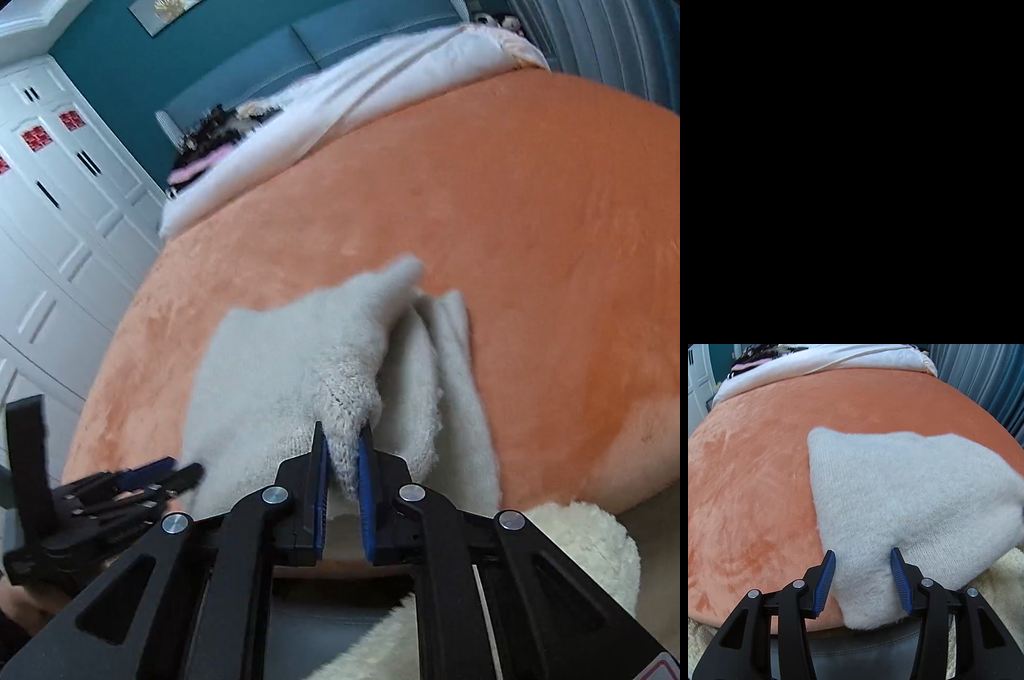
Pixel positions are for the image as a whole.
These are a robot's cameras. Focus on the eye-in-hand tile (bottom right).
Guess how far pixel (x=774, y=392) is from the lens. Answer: 48 centimetres
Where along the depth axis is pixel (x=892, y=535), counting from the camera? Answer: 14 centimetres
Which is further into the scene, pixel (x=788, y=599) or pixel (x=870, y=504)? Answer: pixel (x=870, y=504)
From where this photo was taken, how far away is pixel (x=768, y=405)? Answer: 40 centimetres
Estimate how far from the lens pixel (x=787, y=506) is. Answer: 21 centimetres
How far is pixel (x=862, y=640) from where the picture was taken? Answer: 15 centimetres
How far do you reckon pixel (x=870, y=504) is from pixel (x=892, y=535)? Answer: 4 centimetres
